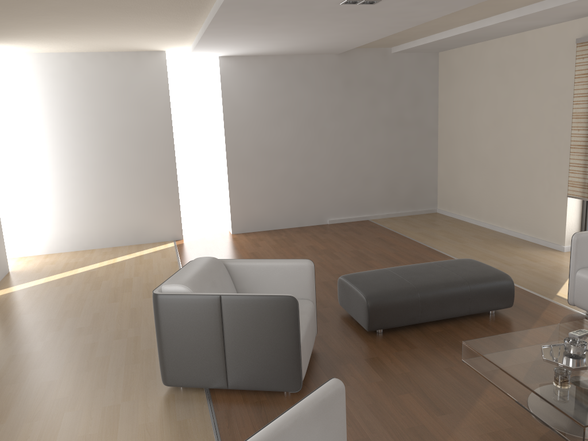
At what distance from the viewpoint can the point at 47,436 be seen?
2.81 metres

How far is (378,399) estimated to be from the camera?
3.01m

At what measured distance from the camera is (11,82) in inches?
251

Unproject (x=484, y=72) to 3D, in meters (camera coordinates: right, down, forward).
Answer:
(2.56, -2.00, 6.85)

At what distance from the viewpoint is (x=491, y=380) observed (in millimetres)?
2802

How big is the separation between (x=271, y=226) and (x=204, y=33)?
3.29 meters

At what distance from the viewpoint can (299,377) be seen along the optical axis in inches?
119

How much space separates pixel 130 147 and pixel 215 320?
4531 millimetres

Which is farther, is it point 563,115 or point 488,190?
point 488,190

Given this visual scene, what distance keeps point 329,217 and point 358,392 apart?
489 centimetres

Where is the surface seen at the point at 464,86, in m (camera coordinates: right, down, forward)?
(2.45, -1.92, 7.31)

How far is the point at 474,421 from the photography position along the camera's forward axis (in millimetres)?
2755

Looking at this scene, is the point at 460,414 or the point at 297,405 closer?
the point at 297,405

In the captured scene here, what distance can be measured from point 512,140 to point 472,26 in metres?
1.58

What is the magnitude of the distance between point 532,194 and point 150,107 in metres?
5.04

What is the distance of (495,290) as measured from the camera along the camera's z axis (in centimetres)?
402

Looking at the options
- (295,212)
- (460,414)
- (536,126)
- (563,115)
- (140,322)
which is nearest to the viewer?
(460,414)

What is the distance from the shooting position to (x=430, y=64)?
7.86 meters

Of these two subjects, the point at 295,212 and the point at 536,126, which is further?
the point at 295,212

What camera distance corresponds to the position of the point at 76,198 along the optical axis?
269 inches

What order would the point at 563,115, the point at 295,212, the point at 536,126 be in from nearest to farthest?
the point at 563,115 < the point at 536,126 < the point at 295,212

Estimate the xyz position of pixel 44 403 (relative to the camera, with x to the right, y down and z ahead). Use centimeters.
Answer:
(-154, 113, 315)

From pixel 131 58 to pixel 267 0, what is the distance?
3554 mm
